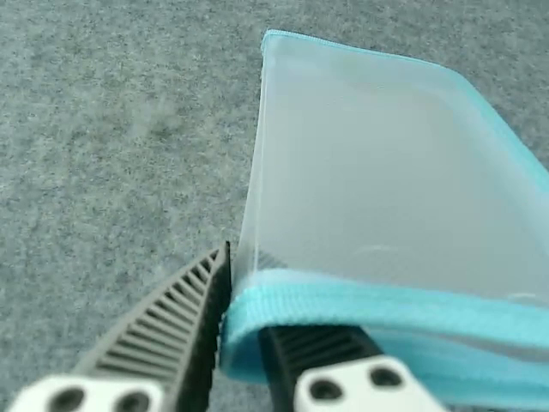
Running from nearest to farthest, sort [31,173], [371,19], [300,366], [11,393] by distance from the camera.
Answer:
1. [300,366]
2. [11,393]
3. [31,173]
4. [371,19]

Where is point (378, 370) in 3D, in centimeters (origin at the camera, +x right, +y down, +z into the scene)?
(2.0, 3.1, 7.5)

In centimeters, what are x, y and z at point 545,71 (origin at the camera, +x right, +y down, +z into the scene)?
(16.9, -8.6, 24.1)

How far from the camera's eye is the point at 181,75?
0.227m

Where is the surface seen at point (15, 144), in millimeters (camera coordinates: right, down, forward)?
(-138, -35, 208)

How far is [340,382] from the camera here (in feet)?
0.235

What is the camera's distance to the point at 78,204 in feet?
0.654

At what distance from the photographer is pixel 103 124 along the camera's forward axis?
215mm

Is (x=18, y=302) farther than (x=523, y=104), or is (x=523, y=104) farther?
(x=523, y=104)

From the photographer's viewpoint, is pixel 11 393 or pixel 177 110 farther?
pixel 177 110

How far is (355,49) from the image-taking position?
239 mm

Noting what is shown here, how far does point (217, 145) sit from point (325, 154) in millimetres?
60

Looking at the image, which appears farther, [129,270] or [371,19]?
[371,19]

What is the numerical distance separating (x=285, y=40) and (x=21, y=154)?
162 millimetres

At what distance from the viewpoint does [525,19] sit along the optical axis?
25.3 cm

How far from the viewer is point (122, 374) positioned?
0.253 feet

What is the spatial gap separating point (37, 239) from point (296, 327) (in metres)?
0.159

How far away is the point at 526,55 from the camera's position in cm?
24.4

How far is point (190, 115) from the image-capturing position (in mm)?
220

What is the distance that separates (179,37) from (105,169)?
0.094m

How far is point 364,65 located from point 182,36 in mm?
112

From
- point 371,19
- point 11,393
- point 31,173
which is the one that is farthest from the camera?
point 371,19

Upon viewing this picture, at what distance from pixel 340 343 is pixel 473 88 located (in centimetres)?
20.9
